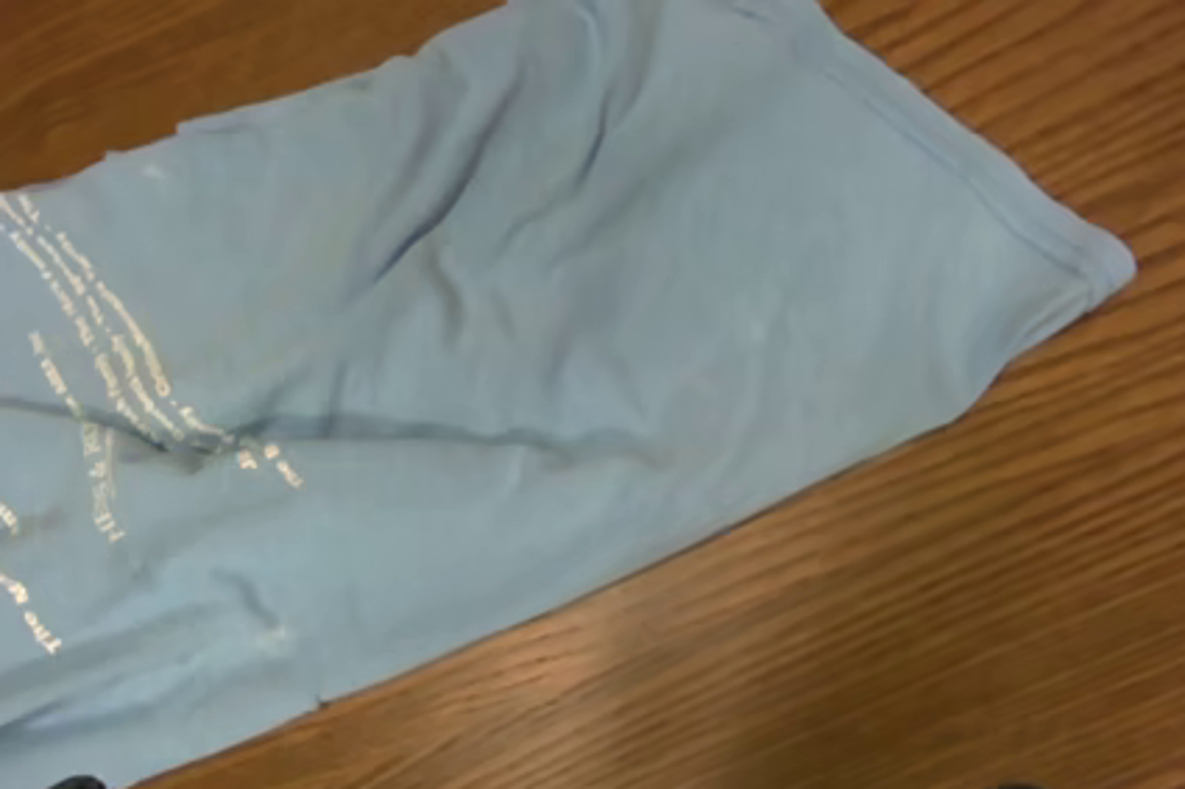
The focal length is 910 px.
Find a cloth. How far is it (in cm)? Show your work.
Location: (157, 436)
Edge pixels: (219, 118), (436, 653)
Size in the image = √((436 - 219)² + (653 - 118)²) = 577 px
Real size ≈ 21.5 cm
Distance = focal length · real size / size in the image = 910 · 21.5 / 577 = 33.9 cm
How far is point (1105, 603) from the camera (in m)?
0.273
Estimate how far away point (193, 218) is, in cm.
33.7
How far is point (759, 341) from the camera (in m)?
0.297
